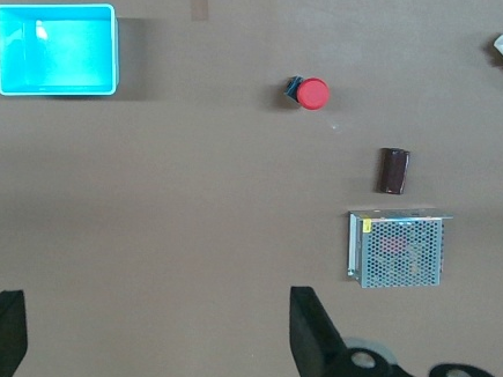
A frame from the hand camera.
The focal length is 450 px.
1. Estimate the distance between the fingertips and the red button. Roughly is fine. Say it as you would aloud.
Forty-two centimetres
